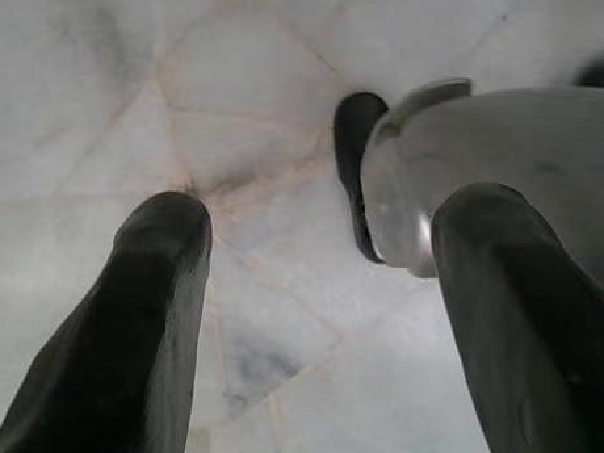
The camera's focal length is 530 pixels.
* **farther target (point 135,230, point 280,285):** point 280,285
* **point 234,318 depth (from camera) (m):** 0.633
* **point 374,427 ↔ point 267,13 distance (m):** 0.510
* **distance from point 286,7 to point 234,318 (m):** 0.359
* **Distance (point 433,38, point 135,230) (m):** 0.544
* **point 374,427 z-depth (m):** 0.675
